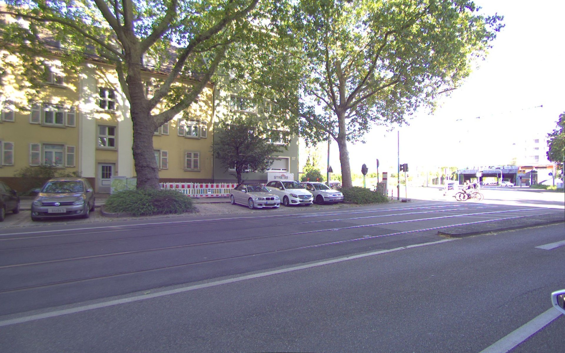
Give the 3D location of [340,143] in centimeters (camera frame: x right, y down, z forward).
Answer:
(440, -268, 2268)

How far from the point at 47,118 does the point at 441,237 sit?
2661cm

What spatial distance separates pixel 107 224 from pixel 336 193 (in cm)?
1348

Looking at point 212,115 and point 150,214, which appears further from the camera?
point 212,115

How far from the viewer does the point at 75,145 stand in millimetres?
22193

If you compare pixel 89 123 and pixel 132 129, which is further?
pixel 89 123

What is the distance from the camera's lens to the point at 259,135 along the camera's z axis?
99.5 ft

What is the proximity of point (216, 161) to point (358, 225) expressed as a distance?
68.9 feet

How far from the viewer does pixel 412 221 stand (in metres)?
9.91

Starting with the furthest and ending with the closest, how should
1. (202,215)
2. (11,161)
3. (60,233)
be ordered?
(11,161) > (202,215) > (60,233)

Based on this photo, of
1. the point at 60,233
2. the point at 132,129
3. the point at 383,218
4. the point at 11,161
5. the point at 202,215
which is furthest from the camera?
the point at 11,161

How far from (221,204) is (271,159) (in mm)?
10656

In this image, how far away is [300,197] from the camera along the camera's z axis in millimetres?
17265

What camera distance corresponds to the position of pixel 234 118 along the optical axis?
25.3 metres

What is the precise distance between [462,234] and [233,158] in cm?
1962

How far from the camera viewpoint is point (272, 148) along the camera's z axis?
2635cm

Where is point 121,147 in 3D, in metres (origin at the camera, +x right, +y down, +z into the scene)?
(-13.36, -2.43, 23.71)

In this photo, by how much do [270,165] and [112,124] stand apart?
1503cm

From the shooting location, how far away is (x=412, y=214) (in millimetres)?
11844

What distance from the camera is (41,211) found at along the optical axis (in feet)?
34.5

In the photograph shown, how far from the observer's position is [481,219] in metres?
10.6

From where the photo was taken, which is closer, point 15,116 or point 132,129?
point 132,129

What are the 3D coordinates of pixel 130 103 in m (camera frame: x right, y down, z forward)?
(-7.38, -3.45, 13.90)
